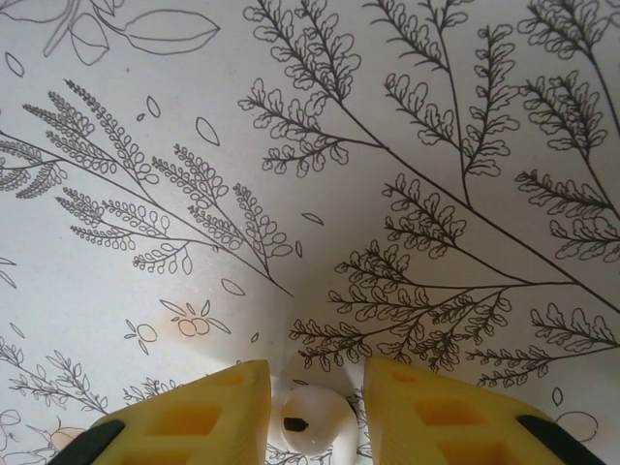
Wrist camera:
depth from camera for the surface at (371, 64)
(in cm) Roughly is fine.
approx. 7 centimetres
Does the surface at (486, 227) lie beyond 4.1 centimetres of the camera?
yes
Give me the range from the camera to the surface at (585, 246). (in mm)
approx. 74 millimetres
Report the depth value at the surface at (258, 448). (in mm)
approx. 78 millimetres
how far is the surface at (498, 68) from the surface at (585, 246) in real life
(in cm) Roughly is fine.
approx. 4 centimetres
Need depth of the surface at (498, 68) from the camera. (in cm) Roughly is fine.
approx. 7 centimetres
